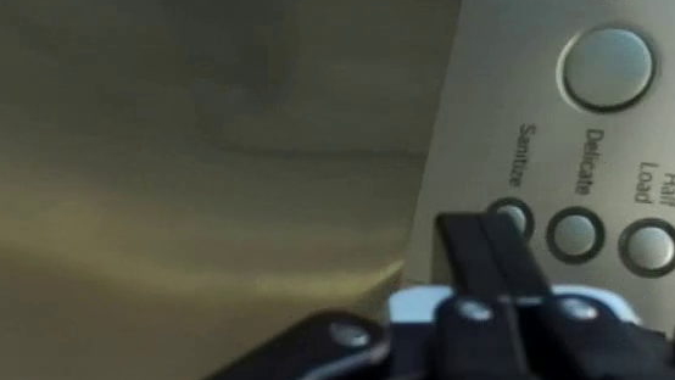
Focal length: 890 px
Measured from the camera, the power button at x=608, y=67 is 21.6 centimeters away.
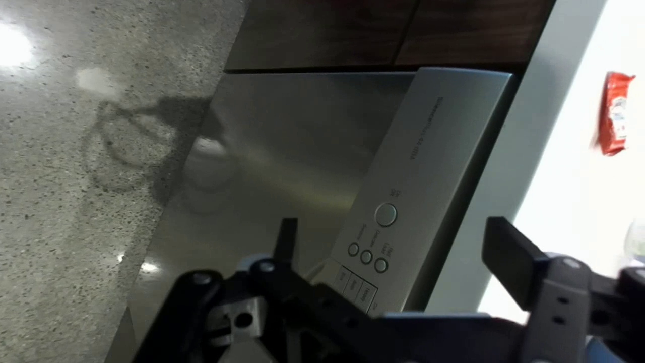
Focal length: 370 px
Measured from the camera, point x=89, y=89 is 81.6 centimeters away.
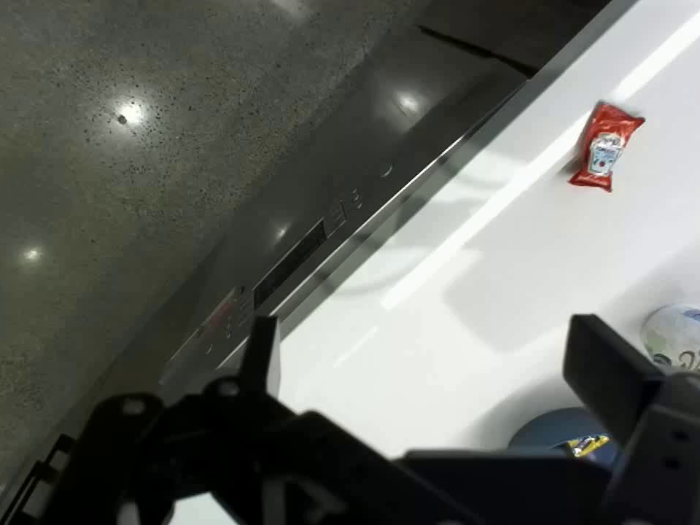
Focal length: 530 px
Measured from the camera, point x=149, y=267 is 141.0 centimeters away.
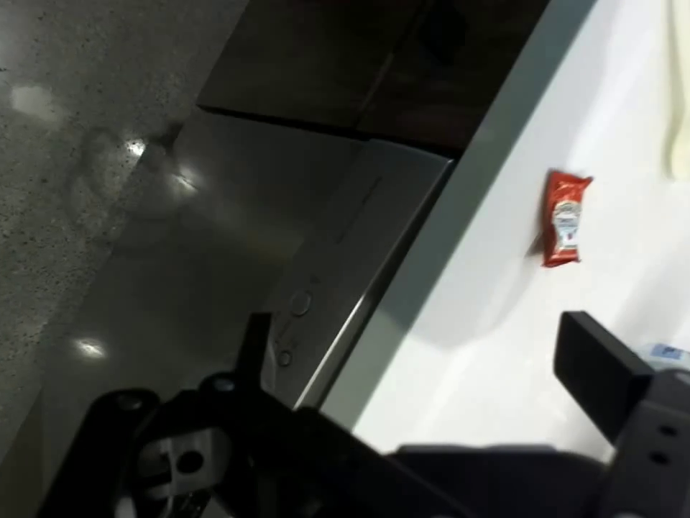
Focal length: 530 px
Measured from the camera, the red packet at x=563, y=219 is 36.6 centimeters away.
